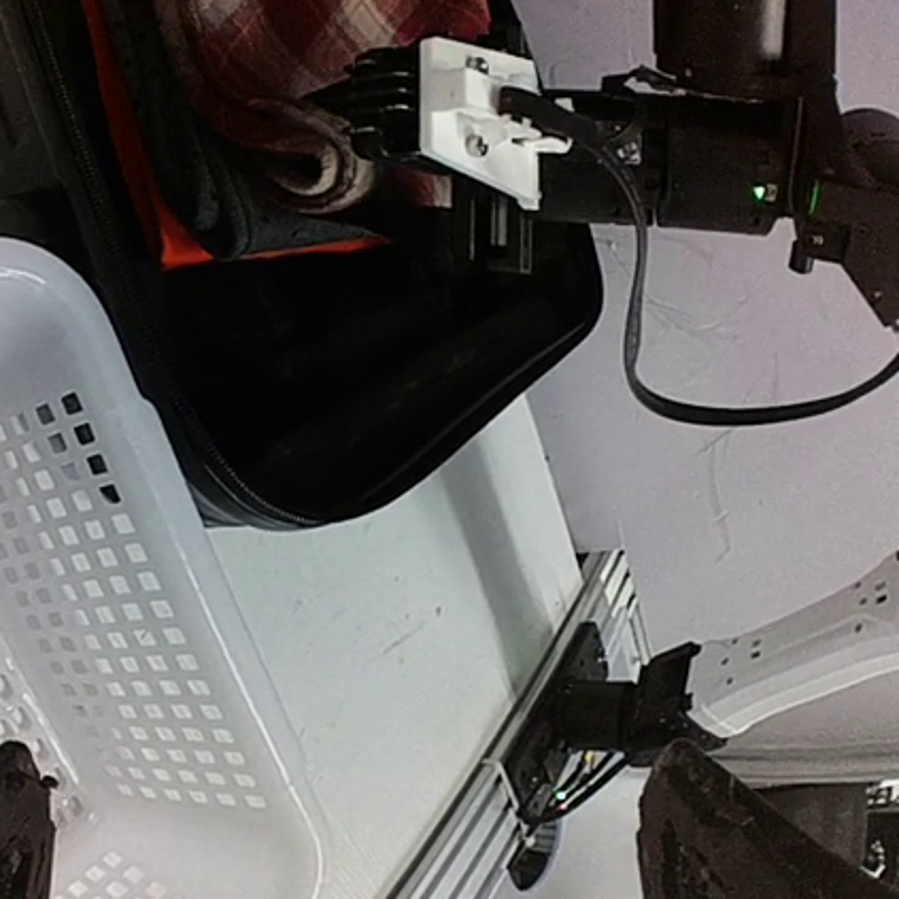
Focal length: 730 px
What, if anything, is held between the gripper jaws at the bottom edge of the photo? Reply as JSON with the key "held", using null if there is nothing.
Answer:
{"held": null}
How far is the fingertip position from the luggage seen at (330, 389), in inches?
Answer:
About 10.6 in
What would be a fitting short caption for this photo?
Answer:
Robot arm over an open suitcase
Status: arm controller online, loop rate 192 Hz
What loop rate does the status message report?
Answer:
192 Hz
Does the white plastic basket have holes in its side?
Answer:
Yes, its side has a grid of small square holes.
